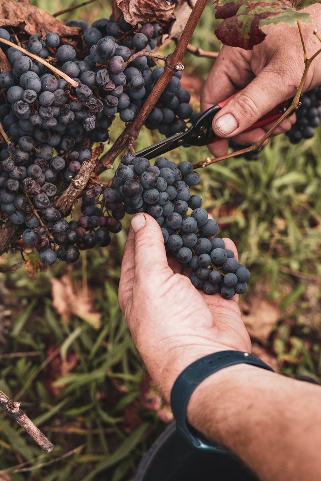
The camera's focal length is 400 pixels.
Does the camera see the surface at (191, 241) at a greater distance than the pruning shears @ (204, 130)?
Nope
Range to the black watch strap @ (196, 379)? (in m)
About 0.262 m
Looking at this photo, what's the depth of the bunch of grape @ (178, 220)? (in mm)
About 302 mm
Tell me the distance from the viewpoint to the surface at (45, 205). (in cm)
About 30.6 cm
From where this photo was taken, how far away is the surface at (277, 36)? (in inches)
About 14.0 in
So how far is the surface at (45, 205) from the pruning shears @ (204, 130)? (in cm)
About 15.9 cm
